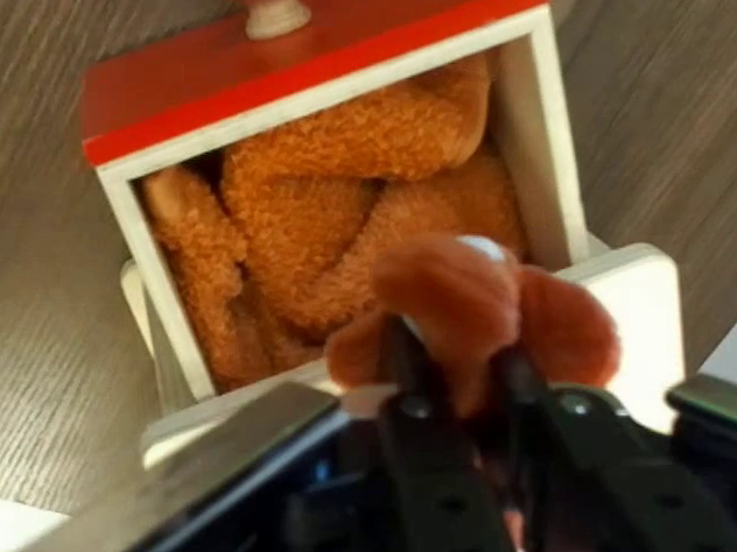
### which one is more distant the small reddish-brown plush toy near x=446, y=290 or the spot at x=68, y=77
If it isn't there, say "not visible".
I think the spot at x=68, y=77.

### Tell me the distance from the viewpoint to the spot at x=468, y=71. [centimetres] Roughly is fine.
Somewhere near 22 cm.

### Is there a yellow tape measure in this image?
no

